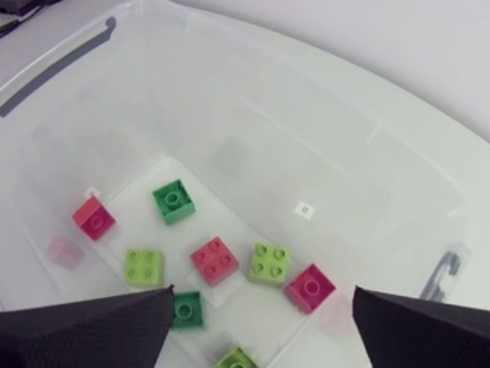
depth of the container at 161,100
[cm] Just the number.
26.5
the depth at the pink brick at 214,258? [cm] Just the number.
27.1
For the pink brick at 214,258, is its width over 1 centimeter? Return a boolean.
True
